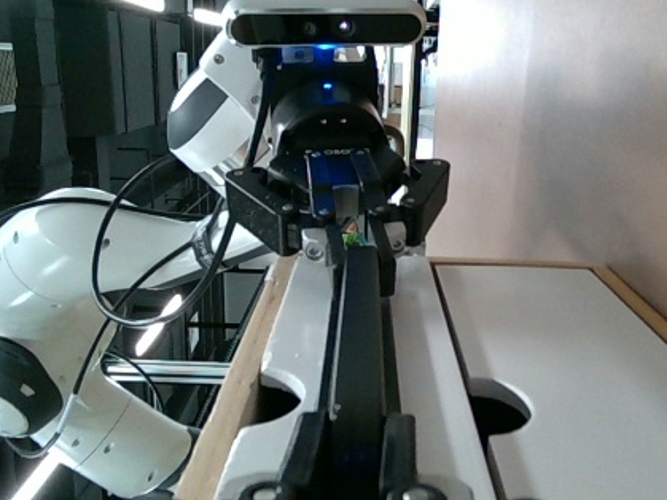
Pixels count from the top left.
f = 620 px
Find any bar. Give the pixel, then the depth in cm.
357,338, 18.8 centimetres

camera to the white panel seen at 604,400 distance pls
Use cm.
21.6

